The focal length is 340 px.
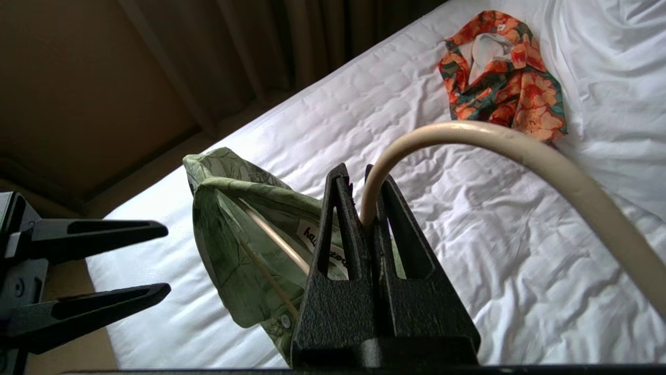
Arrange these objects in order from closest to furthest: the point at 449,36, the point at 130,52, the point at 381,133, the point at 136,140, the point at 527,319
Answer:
the point at 527,319 < the point at 381,133 < the point at 449,36 < the point at 130,52 < the point at 136,140

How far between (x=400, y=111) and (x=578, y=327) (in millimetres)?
607

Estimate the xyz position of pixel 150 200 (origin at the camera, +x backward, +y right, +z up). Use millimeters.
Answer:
(-822, -453, -26)

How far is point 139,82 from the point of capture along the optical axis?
4.591 ft

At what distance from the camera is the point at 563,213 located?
71.6cm

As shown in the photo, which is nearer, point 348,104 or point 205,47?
point 348,104

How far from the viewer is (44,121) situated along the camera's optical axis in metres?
1.261

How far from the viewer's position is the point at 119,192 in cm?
157.9

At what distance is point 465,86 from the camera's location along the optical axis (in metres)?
0.869

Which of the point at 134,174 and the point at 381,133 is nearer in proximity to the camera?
the point at 381,133

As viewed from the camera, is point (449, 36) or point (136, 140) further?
point (136, 140)

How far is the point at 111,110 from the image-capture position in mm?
1396

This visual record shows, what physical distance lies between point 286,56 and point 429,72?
0.951 meters

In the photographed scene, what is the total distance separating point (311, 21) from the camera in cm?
149.9

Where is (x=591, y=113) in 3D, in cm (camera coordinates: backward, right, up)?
(-69.0, 54.2, 16.0)

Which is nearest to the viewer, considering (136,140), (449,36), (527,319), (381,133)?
(527,319)

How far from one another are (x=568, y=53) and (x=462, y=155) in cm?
31.7

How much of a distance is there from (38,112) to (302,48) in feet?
3.506

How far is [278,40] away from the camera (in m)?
1.542

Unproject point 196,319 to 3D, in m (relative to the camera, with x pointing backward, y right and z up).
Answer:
(-0.675, -0.278, -0.263)

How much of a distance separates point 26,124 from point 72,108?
15.7 centimetres

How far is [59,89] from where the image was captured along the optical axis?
1234 mm

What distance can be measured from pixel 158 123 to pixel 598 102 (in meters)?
1.639
